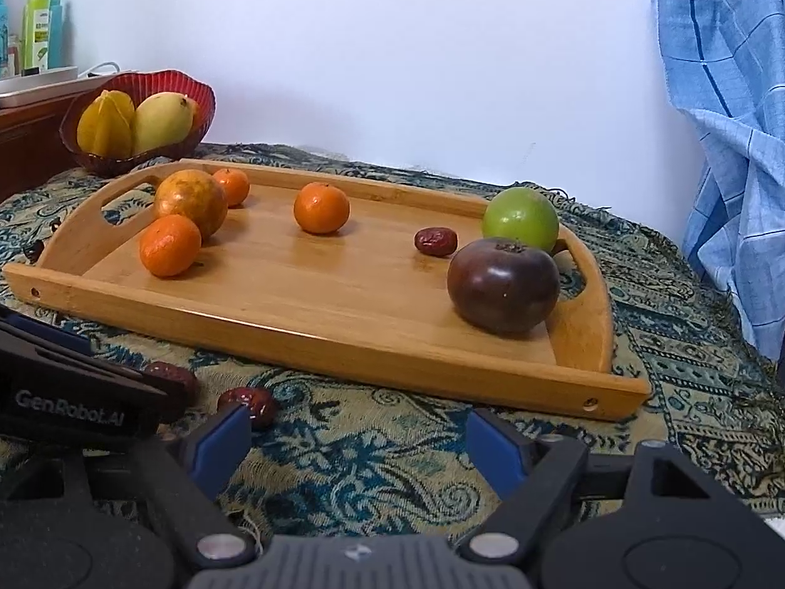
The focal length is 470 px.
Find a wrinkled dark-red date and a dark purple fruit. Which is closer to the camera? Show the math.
Wrinkled dark-red date: pixel (262, 405), depth ~ 19.1 cm
Dark purple fruit: pixel (502, 283), depth ~ 23.9 cm
Compare the depths: 19.1 < 23.9
Closer to the camera: wrinkled dark-red date
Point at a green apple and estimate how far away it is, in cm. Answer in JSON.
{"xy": [520, 212], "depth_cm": 31.3}
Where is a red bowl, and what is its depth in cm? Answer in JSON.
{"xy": [140, 85], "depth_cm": 60.3}
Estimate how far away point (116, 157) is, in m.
0.493
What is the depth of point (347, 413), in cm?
20.7
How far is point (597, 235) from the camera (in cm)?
47.7
